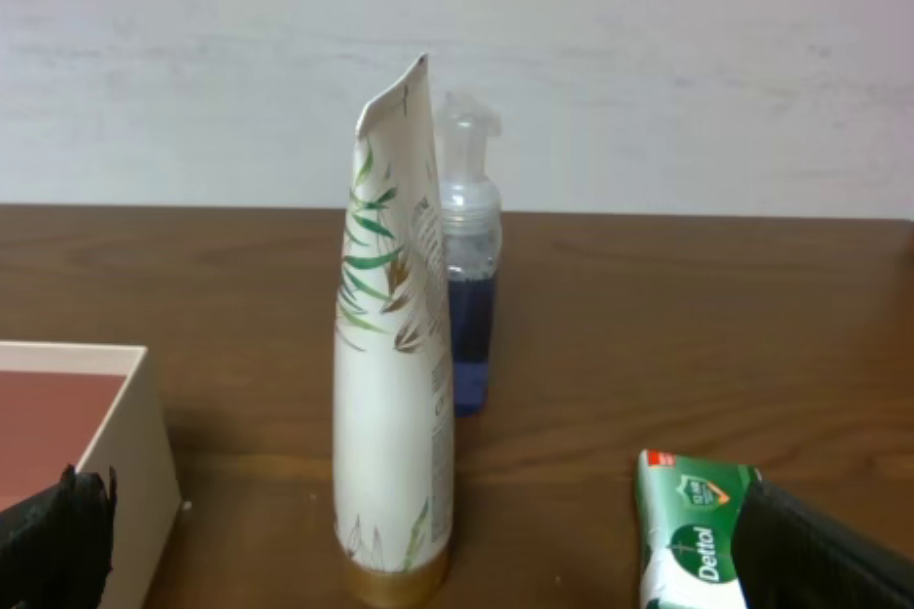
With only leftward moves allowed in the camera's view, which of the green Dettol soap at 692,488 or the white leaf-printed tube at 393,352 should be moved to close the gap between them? the green Dettol soap
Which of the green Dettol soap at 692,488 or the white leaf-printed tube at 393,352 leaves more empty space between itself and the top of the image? the green Dettol soap
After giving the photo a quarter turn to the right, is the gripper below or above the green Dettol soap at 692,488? above
